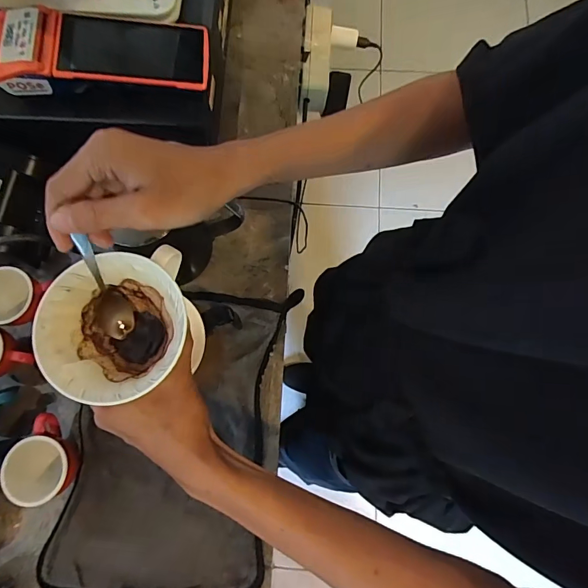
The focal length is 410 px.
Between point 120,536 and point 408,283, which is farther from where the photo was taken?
point 120,536

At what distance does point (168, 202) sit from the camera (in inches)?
10.31

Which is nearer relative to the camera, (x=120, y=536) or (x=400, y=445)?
(x=400, y=445)

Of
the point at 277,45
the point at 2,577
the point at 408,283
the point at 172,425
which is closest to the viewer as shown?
the point at 172,425

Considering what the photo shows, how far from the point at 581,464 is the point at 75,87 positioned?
546 mm

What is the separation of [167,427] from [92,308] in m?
0.118

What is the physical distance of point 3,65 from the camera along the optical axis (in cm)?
38.8

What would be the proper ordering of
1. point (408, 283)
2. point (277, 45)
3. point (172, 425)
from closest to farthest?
point (172, 425)
point (408, 283)
point (277, 45)

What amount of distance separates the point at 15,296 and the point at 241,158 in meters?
0.358

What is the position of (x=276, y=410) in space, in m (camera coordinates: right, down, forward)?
(-0.021, 0.133, 0.464)

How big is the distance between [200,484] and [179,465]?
2.2cm

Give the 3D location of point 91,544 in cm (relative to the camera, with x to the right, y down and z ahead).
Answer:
(-21.7, 26.8, 42.5)

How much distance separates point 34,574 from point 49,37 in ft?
1.849

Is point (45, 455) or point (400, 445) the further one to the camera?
point (45, 455)

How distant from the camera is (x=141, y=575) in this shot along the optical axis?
41.4cm

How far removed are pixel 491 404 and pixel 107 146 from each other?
0.285m

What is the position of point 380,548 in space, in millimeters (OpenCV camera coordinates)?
(63, 186, 298)

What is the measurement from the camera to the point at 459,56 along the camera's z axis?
2.115 m

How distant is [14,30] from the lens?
15.55 inches

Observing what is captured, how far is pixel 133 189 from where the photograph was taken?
25.9 cm

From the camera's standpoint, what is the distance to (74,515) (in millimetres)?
430

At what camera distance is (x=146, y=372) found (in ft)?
1.044

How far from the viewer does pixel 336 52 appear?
0.662m
